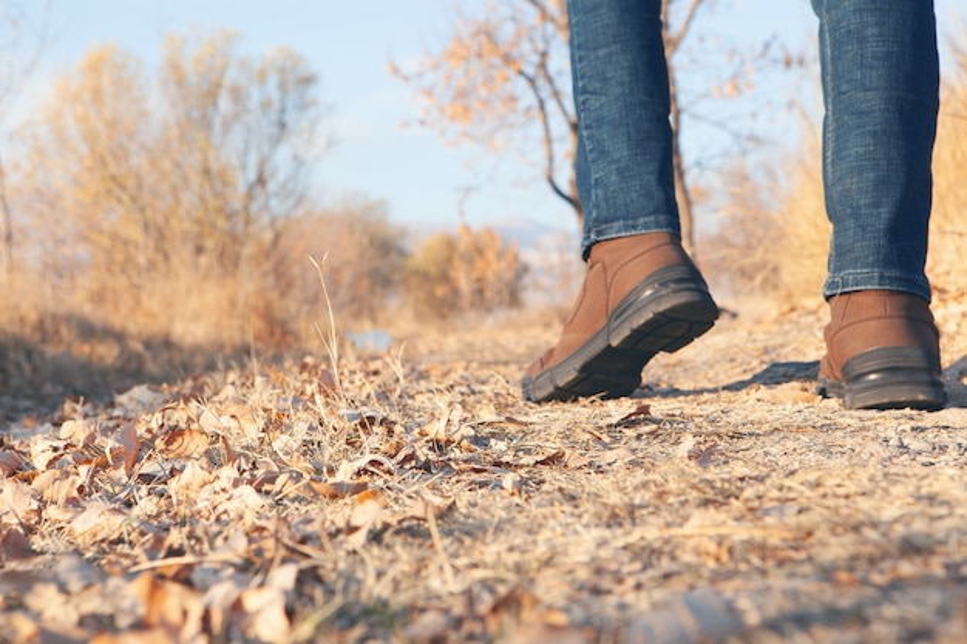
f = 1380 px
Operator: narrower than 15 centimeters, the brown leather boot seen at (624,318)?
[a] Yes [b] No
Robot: a
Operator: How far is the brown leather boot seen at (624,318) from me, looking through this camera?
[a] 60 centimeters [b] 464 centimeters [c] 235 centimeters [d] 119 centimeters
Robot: d
